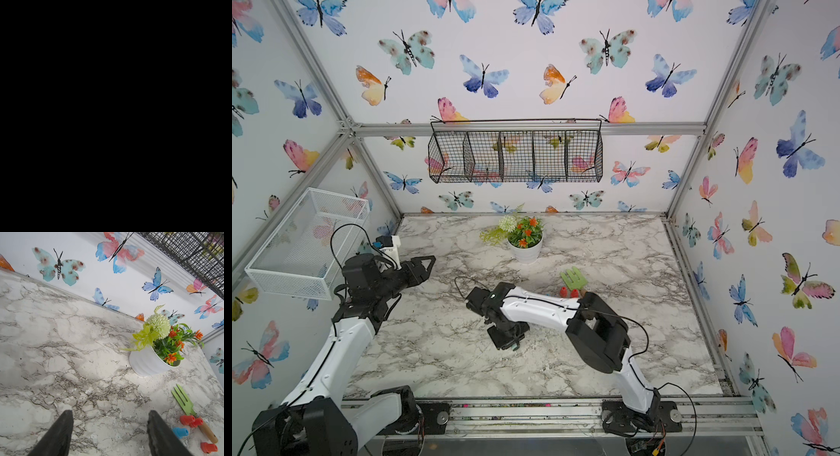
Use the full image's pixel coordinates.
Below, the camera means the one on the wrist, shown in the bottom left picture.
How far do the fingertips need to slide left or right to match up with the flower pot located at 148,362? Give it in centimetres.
It's 11.1 centimetres right.
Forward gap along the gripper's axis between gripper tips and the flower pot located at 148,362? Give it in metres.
About 0.237 metres, forward only.
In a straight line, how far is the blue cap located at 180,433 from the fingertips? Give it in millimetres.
Around 384 millimetres to the blue cap located at 180,433.
